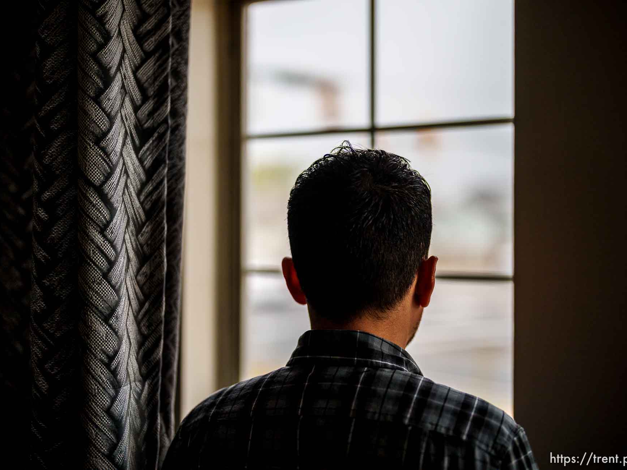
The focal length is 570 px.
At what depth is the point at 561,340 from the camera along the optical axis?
1116 mm

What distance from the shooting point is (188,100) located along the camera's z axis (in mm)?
1326

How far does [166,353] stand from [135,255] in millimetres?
244

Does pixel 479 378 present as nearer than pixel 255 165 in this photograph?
Yes

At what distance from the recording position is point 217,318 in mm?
1521

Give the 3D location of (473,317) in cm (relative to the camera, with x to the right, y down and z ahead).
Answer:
(35, 18, 128)

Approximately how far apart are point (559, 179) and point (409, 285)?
50cm

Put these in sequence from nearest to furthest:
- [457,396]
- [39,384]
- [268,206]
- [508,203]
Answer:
1. [457,396]
2. [39,384]
3. [508,203]
4. [268,206]

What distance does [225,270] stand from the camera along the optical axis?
5.01ft

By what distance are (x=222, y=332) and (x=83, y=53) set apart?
2.62 feet

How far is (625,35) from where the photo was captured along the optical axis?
1069 mm

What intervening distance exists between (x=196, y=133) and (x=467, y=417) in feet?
3.31

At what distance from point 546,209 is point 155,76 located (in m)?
0.80

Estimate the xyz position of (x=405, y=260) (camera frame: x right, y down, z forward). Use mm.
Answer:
(126, 34, 783)

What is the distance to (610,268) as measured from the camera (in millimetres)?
1078

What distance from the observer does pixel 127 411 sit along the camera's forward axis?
1.05 m

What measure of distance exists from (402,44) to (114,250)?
31.8 inches

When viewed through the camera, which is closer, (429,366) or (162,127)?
(162,127)

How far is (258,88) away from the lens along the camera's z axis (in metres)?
1.52

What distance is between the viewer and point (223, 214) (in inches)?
59.9

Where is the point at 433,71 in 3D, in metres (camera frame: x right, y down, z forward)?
(0.28, -0.38, 1.32)

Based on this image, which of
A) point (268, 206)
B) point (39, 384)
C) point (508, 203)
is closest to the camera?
point (39, 384)

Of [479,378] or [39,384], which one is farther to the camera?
[479,378]
